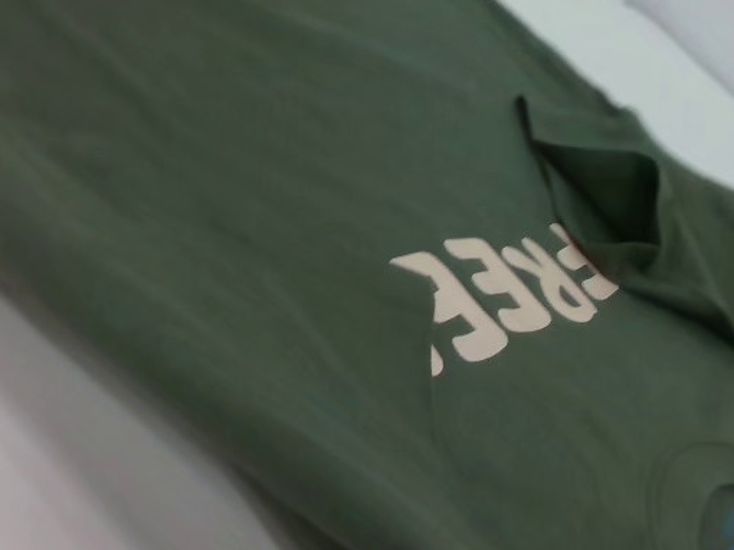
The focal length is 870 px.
The depth of pixel column 7, row 190 is 25.2cm.
Looking through the camera, the shirt at column 239, row 174 is about 33.1cm away.
From where the picture was taken, pixel column 710, row 71 is about 88.6cm away.
Pixel column 609, row 71 appears at a camera distance of 70.3cm.
Out of pixel column 324, row 282 and pixel column 600, row 377, the one further from the camera is pixel column 600, row 377.
A straight line from the shirt at column 239, row 174 to pixel column 7, row 190 would be 9.7cm long.
